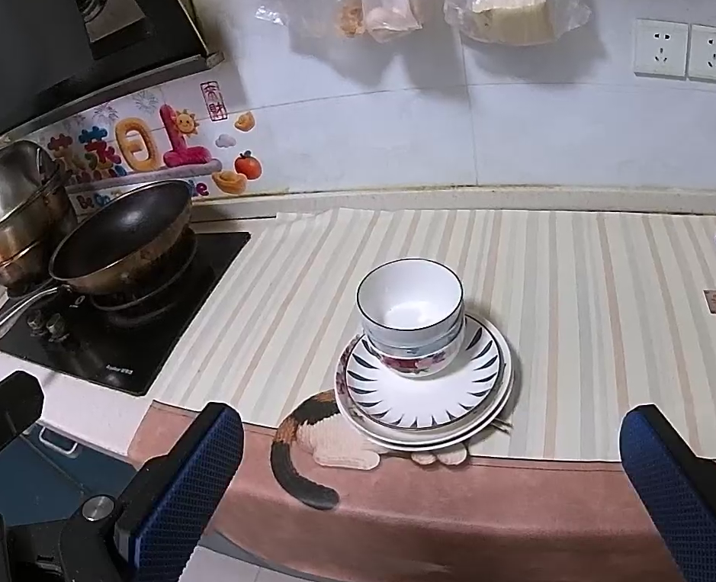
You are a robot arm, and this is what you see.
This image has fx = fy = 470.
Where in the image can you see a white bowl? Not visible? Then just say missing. (409, 303)
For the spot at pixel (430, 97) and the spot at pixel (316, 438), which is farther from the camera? The spot at pixel (430, 97)
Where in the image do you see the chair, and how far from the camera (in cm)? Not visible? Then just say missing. missing
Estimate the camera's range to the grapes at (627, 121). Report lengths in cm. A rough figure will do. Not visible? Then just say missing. missing
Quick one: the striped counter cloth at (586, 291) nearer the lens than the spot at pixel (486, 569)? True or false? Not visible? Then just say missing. False
